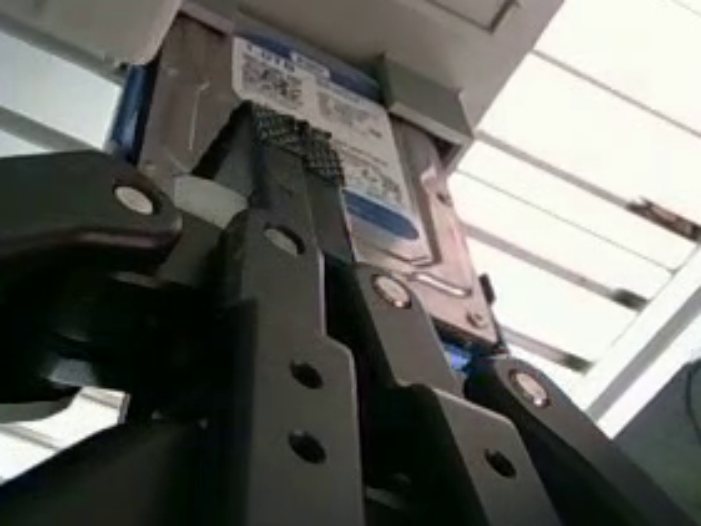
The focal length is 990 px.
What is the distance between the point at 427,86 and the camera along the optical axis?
1.206ft

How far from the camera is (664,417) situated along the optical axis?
1.653 metres

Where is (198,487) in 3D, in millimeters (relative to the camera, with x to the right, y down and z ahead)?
(-13, 19, 82)

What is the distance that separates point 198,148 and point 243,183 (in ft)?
0.356

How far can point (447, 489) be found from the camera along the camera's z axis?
0.092 metres

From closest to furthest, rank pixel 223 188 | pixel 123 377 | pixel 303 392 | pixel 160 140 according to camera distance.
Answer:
pixel 303 392, pixel 123 377, pixel 223 188, pixel 160 140

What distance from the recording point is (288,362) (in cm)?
9.5

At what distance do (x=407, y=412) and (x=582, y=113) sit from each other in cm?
31.6

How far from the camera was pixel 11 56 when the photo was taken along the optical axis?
0.365 meters

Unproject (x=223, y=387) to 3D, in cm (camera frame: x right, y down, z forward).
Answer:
(-1.2, 1.2, 9.2)

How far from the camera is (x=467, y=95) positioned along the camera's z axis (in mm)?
384

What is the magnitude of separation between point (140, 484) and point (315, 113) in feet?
0.790

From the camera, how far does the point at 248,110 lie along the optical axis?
163mm

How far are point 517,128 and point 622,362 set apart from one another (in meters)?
0.135

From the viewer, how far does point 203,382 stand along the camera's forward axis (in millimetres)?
101

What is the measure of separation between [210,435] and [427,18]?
0.297 meters

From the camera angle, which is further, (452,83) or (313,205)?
(452,83)

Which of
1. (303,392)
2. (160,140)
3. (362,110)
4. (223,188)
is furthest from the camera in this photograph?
(362,110)

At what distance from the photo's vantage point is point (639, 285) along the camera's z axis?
1.478 feet

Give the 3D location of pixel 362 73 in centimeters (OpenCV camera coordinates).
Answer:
(0.4, -7.0, 36.7)

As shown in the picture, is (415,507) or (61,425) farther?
(61,425)

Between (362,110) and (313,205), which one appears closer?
(313,205)

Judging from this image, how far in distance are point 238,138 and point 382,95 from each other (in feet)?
0.663
